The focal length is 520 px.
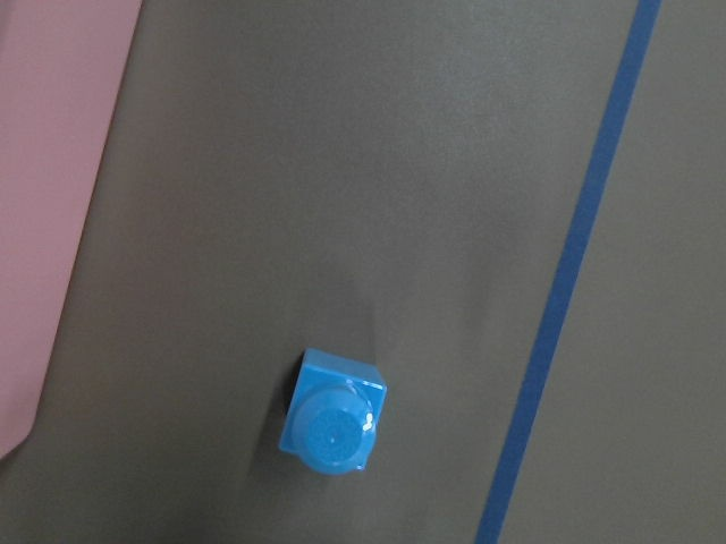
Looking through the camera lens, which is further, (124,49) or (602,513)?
(602,513)

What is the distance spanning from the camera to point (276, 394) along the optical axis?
21.8cm

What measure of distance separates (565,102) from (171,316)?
7.54 inches

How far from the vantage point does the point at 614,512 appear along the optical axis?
0.757 feet

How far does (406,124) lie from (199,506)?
0.595 feet

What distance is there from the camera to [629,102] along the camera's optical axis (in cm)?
23.2

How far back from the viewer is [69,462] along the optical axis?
211 millimetres

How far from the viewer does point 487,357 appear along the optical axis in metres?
0.226

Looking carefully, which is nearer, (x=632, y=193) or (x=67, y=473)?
(x=67, y=473)

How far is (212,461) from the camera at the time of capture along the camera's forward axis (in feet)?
0.709

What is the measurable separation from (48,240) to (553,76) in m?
0.212

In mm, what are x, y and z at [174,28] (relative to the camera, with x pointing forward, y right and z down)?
(215, -78, -99)

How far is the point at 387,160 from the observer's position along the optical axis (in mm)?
223

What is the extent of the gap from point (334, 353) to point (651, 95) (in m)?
0.181

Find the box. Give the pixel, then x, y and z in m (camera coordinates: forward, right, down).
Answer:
[335,413], at (0.169, -0.009, 0.046)

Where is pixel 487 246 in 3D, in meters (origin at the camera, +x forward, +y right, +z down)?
(0.226, 0.053, -0.010)

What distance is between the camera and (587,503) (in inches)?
9.05
